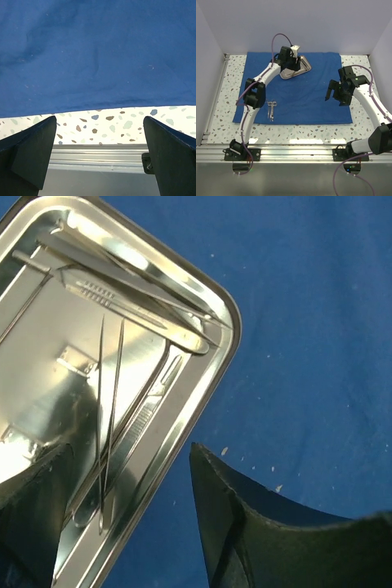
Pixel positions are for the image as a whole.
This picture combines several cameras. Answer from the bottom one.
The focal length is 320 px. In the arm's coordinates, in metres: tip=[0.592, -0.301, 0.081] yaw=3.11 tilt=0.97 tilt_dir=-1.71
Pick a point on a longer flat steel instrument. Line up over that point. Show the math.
Longer flat steel instrument: at (127, 300)
Going straight down, the gripper lands at: (122, 443)
Gap right in the image ≈ 0.002 m
Gap up in the image ≈ 0.091 m
Image right, in the arm's axes = (cos(yaw), sin(yaw)) = (cos(3.11), sin(3.11)) = (-1.000, 0.032)
Image up, in the arm's axes = (-sin(yaw), cos(yaw)) = (-0.032, -1.000)
Move = gap right * image right + gap up * image up = 0.002 * (-1.000, 0.032) + 0.091 * (-0.032, -1.000) = (-0.005, -0.091) m
Goal = tip + move = (0.592, -0.301) + (-0.005, -0.091) = (0.587, -0.392) m
Length of the move = sqrt((-0.005)^2 + (-0.091)^2) = 0.091 m
Already lined up (within 0.02 m)? 0.091 >= 0.02, so no
